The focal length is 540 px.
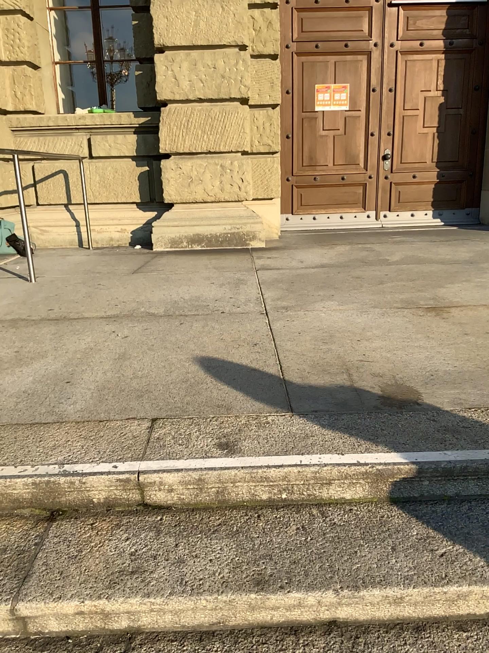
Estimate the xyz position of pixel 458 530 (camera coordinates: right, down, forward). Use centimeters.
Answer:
(58, 57, 147)

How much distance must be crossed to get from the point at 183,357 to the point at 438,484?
126 cm

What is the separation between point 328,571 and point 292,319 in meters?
1.82

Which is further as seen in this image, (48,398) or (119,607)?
(48,398)

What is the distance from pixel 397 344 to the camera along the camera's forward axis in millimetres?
2559

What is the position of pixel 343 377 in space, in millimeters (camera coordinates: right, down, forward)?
(408, 236, 2197)

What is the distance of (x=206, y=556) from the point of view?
1.39 metres

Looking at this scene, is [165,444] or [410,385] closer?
[165,444]

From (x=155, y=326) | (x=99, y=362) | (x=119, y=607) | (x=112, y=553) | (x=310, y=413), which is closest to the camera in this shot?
(x=119, y=607)

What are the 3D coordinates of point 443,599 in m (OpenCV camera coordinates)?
(0.48, 0.68, 1.31)

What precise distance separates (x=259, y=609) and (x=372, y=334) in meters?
1.68

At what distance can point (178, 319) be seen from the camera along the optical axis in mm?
3090

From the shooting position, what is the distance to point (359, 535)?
1.45 m

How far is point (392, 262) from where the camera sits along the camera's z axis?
14.5 feet

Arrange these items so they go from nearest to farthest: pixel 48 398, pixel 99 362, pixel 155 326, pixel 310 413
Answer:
1. pixel 310 413
2. pixel 48 398
3. pixel 99 362
4. pixel 155 326

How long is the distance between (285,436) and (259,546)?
1.25 ft

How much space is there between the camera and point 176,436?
1.73 meters

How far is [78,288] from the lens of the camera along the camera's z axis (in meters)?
3.93

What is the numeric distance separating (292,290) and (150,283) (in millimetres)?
1085

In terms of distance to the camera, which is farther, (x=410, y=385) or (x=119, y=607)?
(x=410, y=385)

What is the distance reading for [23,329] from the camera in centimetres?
299

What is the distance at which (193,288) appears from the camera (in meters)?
3.81

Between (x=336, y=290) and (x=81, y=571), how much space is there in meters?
2.65
